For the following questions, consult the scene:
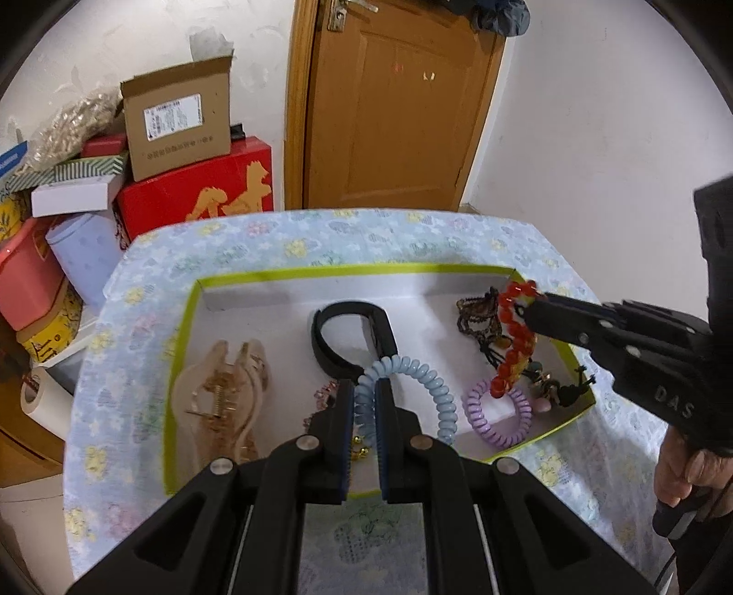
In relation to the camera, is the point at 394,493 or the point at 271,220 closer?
the point at 394,493

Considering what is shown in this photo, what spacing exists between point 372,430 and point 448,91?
118.7 centimetres

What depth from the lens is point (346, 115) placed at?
715 mm

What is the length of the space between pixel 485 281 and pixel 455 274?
0.037 m

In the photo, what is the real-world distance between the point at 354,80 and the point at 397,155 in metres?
0.360

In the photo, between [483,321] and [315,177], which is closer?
[483,321]

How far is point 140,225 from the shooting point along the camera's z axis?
19.07 inches

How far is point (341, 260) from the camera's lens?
262mm

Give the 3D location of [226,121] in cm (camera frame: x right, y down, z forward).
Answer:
(-30.7, -43.5, 46.7)

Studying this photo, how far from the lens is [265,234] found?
27.9 centimetres

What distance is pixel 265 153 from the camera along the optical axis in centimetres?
57.5

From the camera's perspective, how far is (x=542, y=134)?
85.0 centimetres

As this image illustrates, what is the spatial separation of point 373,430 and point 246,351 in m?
0.078

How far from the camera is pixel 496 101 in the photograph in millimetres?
927

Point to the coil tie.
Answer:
(430, 382)

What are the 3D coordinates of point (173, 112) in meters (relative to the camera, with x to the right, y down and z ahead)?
(-0.398, -0.425, 0.373)

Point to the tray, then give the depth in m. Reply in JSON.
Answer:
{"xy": [186, 330], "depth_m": 0.157}

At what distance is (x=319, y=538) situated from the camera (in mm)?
113

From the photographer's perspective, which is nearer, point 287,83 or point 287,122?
point 287,83
